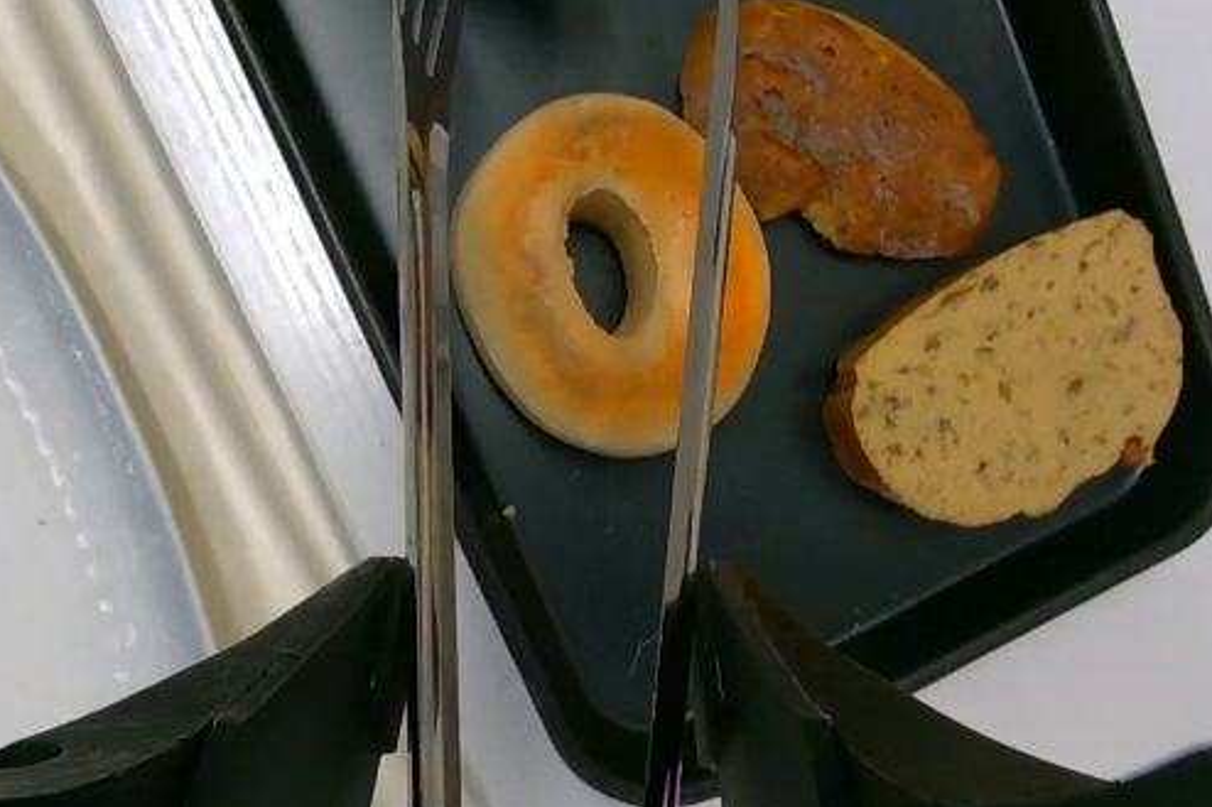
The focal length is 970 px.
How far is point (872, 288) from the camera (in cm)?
30.2
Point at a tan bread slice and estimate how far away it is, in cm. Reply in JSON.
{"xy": [1019, 369], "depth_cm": 28.6}
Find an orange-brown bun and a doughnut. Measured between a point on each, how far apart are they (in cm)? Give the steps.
Orange-brown bun: pixel (847, 123), depth: about 26.7 cm
Doughnut: pixel (614, 271), depth: about 27.9 cm
Gap in the image plane: about 7.5 cm
Depth gap = 27.9 - 26.7 = 1.2 cm
Distance = sqrt(gap in the image plane^2 + depth gap^2) = sqrt(7.5^2 + 1.2^2) = 7.6 cm
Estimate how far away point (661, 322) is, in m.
0.253
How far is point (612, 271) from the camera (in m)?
0.278
